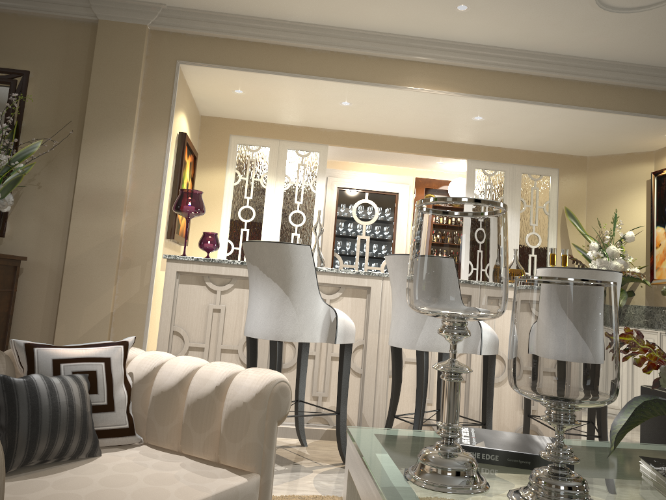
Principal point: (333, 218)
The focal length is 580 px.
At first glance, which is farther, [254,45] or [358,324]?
[254,45]

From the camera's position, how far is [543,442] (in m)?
1.72

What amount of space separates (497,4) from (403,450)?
573 centimetres

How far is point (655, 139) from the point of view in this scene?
4300mm

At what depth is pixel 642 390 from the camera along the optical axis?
3.16 metres

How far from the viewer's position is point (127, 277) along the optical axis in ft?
11.0

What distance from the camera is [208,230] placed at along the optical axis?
450 cm

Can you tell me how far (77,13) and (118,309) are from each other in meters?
1.79

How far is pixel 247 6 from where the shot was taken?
3.43m

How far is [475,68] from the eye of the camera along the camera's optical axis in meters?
3.74

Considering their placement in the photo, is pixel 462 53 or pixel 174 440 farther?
pixel 462 53

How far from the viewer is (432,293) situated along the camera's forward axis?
1.37 meters

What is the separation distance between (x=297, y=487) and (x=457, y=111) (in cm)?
274

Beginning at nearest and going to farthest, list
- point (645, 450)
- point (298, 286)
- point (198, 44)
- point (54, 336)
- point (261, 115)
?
point (298, 286), point (54, 336), point (198, 44), point (261, 115), point (645, 450)

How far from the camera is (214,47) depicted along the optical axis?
3.58m

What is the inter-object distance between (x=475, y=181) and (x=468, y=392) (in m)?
2.18

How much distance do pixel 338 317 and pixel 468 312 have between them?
1190 mm

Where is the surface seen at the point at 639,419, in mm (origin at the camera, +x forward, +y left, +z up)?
(1461, -778, -508)

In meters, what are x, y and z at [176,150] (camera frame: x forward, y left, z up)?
(3.72, 1.01, 0.45)

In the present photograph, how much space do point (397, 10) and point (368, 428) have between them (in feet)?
18.4

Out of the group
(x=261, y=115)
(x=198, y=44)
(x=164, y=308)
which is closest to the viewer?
(x=164, y=308)

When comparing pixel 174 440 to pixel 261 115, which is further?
pixel 261 115

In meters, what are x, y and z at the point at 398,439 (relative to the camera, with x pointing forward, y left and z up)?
(7.23, -0.82, -2.77)
